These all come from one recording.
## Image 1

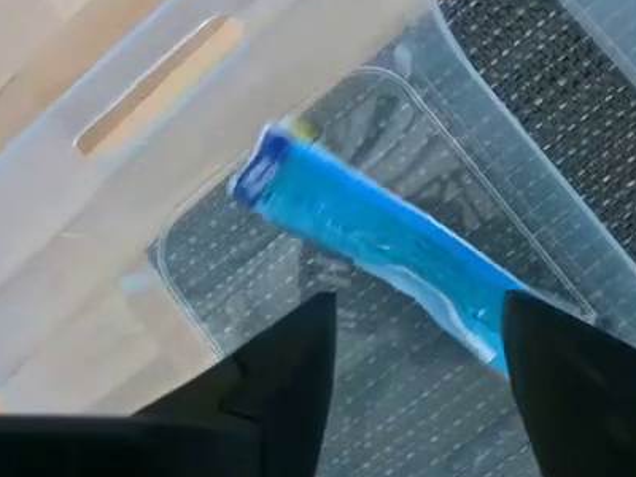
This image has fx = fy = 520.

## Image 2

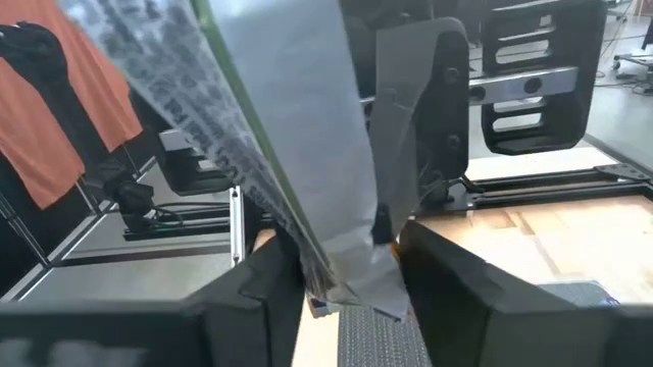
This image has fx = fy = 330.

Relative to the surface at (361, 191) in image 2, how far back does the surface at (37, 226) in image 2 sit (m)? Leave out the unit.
1.905

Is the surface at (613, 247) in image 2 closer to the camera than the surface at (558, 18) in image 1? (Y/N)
N

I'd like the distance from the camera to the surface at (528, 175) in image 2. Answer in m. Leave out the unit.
0.659

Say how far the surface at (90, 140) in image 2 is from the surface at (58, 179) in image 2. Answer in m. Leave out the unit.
2.139

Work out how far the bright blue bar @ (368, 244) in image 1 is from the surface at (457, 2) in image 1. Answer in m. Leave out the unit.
0.100

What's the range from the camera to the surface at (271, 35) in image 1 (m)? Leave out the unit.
0.204

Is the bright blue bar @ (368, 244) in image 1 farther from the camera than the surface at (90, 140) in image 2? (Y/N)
N

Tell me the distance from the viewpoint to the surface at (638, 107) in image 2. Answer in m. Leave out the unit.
2.466

